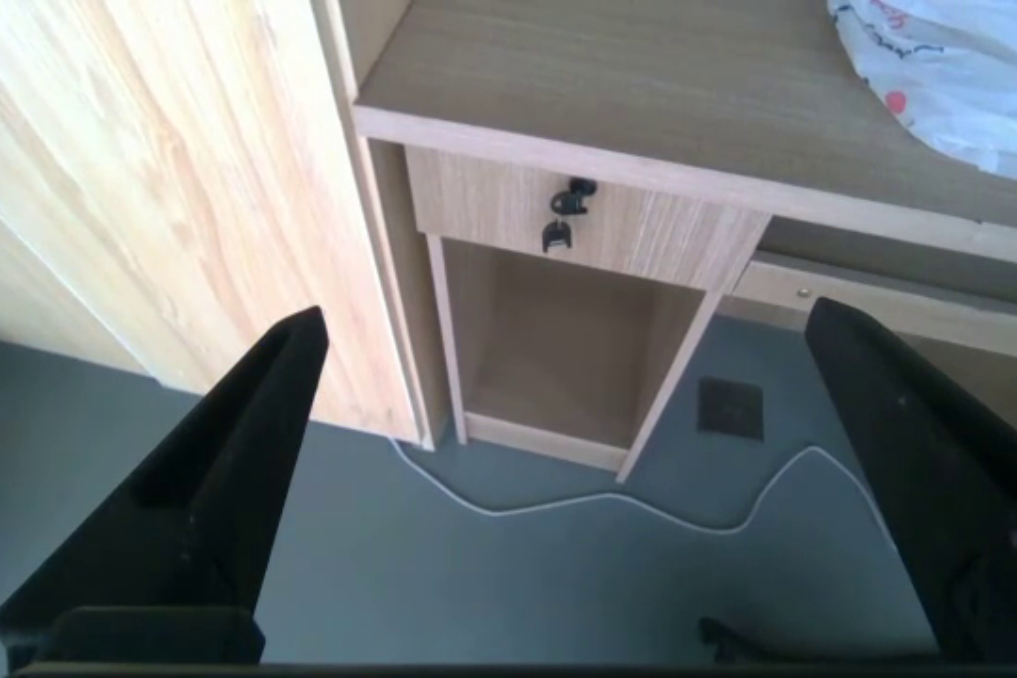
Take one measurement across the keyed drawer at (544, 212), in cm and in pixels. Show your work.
Physical span: about 28.3 cm
Opposite edges: (413, 186), (747, 254)
Span in pixels = sqrt((747 - 413)^2 + (254 - 186)^2) = 341 px
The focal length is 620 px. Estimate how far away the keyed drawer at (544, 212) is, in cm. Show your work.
Distance from the camera = focal length * physical span / span in pixels = 620 * 28.3 / 341 = 51.5 cm
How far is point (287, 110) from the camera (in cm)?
45.9
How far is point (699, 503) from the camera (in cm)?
103.5
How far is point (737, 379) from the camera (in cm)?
115.4
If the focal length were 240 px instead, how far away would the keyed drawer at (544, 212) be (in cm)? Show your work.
Distance from the camera = focal length * physical span / span in pixels = 240 * 28.3 / 341 = 19.9 cm
